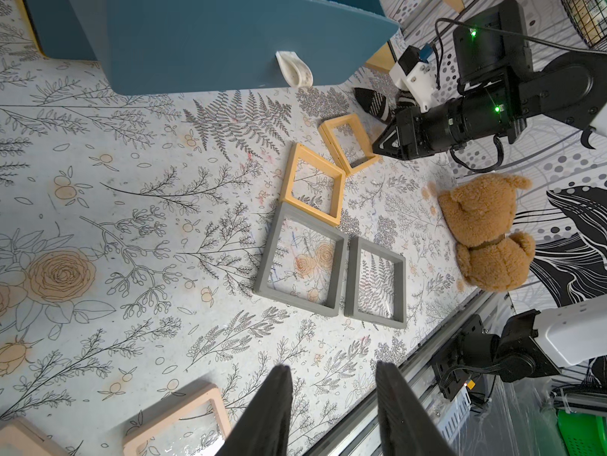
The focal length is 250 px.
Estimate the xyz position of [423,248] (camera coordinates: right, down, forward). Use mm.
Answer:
(247, 40, 498)

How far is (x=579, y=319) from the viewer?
317mm

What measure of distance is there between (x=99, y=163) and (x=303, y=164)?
0.229 meters

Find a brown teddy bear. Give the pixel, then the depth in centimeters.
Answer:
[481, 232], 53.0 centimeters

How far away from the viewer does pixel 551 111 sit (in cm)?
26.4

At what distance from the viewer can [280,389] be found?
0.260 feet

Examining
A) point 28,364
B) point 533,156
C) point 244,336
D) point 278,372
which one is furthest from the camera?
point 533,156

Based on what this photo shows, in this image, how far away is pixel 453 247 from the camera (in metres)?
0.561

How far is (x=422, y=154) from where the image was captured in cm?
37.7

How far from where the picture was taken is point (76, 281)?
0.229 m

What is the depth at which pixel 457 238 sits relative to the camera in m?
0.566

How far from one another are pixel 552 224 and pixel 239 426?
2.764 ft

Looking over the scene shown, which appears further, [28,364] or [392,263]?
[392,263]

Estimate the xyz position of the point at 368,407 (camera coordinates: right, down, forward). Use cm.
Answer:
(8.8, 22.4, 33.0)

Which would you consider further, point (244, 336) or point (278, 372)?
point (244, 336)

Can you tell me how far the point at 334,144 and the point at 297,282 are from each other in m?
0.224

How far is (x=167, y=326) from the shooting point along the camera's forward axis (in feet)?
0.820

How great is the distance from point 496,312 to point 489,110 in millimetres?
502
